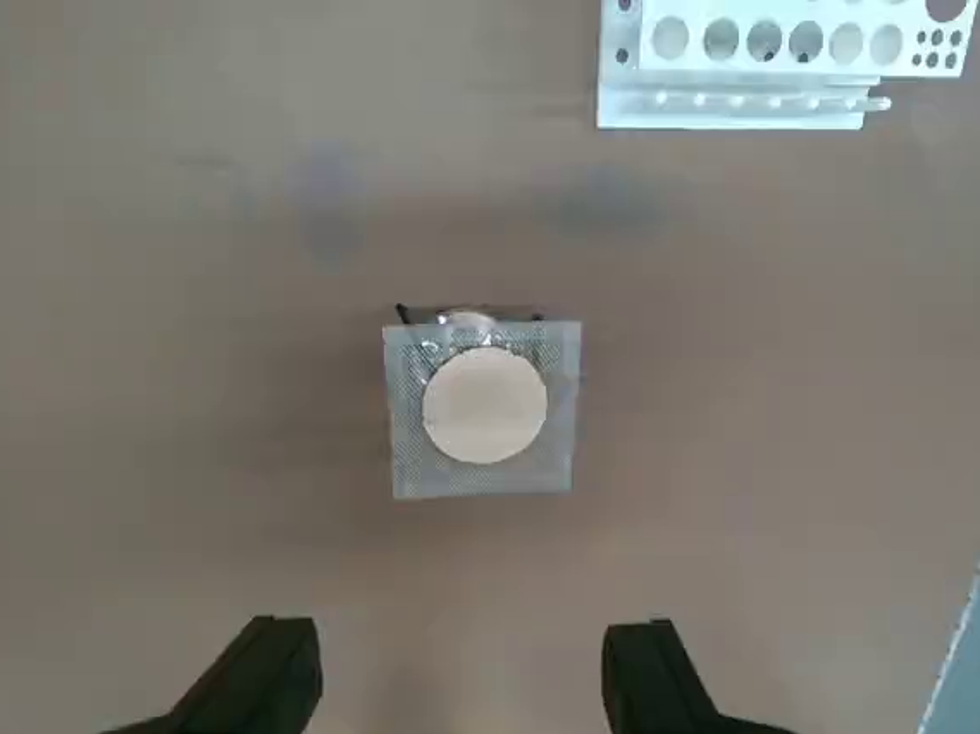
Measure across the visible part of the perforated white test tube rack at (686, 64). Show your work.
True size ≈ 23.8 cm
Edge pixels: (600, 64), (963, 64)
Size in the image = 963 − 600 = 363 px
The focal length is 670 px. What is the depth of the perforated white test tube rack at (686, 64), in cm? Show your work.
Distance from the camera = focal length × true size / size in the image = 670 × 23.8 / 363 = 43.9 cm
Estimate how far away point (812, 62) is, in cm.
41.5
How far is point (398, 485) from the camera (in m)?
0.452
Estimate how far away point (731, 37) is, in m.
0.404
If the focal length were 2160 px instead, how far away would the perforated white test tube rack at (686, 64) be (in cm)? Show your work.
Distance from the camera = focal length × true size / size in the image = 2160 × 23.8 / 363 = 141.6 cm
